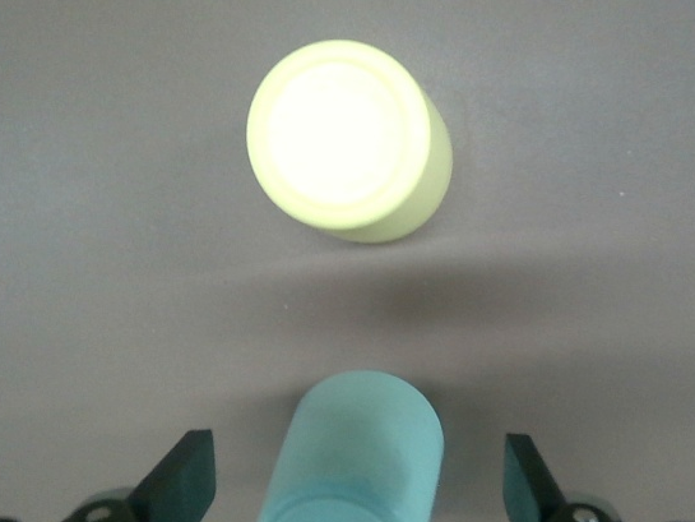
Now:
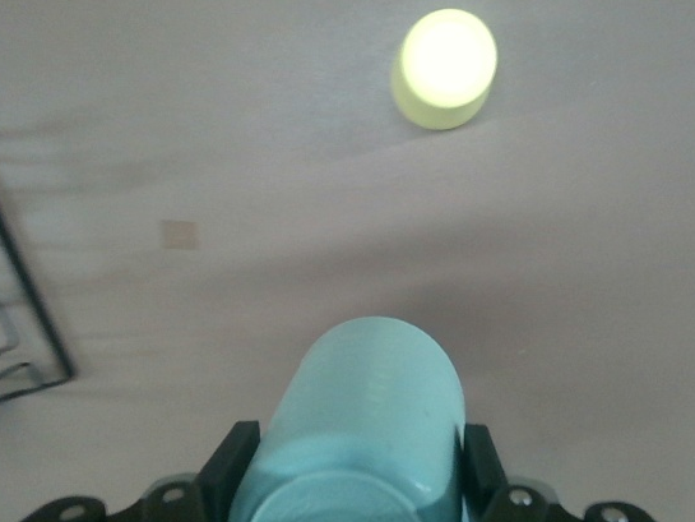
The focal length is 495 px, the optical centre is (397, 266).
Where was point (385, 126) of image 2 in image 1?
[277, 229]
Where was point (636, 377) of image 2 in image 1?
out of view
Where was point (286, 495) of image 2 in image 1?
moved
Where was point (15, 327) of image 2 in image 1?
out of view
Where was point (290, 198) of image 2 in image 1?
[121, 324]
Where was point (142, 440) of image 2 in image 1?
out of view
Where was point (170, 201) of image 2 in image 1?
out of view
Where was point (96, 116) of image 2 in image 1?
out of view
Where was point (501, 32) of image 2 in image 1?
[472, 97]
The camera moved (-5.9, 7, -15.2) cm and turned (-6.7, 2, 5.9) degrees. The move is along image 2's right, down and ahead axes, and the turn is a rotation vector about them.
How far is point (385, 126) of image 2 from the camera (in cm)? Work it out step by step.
Match in image 1: (277, 229)
Lens distortion: small
Without the rotation = (277, 229) rotated by (6.7, -2, -5.9) degrees = (250, 183)
Parallax in x = 250 - 385 = -135 px
Pixels from centre = 250 - 397 = -147 px
Depth = (focal length * move right - pixels from centre * move ahead) / parallax = (495 * (-5.9) - (-147) * (-15.2)) / (-135) = (-2920.5 - 2234.4) / (-135) = -5154.9 / (-135) = 38.2 cm
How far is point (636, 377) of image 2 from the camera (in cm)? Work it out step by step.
Match in image 1: out of view, so can't triangulate
Depth by eye: about 42.6 cm
